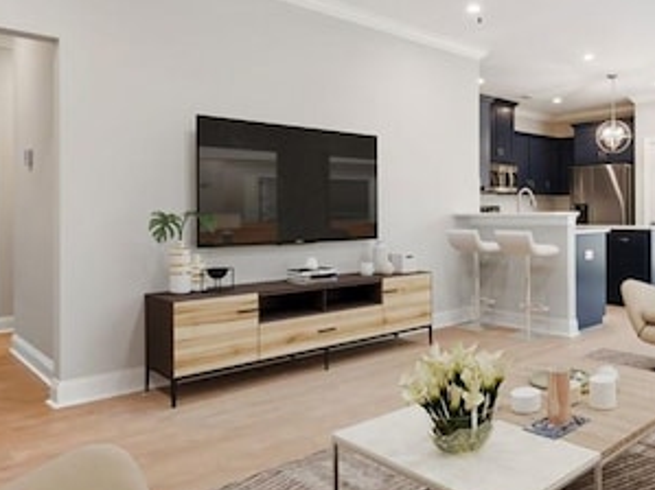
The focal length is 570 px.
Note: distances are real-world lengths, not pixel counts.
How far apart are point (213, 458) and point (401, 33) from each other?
372 cm

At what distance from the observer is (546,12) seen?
422 cm

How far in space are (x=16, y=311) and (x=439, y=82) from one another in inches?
155

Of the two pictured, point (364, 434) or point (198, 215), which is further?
point (198, 215)

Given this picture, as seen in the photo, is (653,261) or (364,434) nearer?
(364,434)

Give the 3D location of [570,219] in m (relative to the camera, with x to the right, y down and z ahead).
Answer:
(2.19, -0.23, 4.71)

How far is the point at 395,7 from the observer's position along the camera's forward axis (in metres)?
4.42

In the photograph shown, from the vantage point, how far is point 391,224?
4.92 m

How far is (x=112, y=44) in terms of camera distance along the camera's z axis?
3711mm

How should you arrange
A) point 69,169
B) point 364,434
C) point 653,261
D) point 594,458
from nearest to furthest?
1. point 594,458
2. point 364,434
3. point 69,169
4. point 653,261

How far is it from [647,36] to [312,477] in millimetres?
4641

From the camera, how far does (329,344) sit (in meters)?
4.05

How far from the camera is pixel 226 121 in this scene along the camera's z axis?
13.1 feet

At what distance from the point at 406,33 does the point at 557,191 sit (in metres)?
4.45

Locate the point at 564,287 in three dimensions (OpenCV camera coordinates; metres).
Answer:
(2.14, 0.38, 4.77)

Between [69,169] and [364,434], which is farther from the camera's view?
[69,169]

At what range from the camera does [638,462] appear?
2.26 m

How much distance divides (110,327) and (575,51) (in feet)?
15.2

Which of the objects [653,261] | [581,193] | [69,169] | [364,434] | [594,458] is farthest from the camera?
[581,193]

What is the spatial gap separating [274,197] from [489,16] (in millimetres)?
2305

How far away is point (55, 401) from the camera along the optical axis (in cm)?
367

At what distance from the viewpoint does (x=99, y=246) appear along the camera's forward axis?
374 centimetres

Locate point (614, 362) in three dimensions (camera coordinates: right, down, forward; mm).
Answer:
(2081, 848, 3783)
